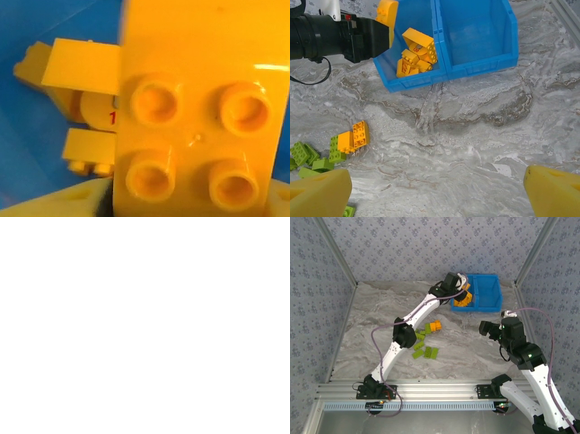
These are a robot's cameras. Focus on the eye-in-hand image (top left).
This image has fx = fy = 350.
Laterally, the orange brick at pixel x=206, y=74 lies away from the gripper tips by 0.004 m to the right.
